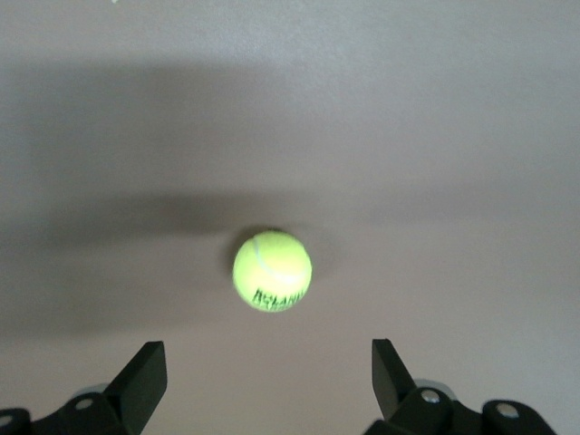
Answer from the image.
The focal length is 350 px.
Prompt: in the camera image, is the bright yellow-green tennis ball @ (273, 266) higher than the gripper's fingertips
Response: Yes.

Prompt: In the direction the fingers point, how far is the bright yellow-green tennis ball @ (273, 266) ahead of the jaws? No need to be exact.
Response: 5 inches.

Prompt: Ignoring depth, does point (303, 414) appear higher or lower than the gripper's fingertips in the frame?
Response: Lower.

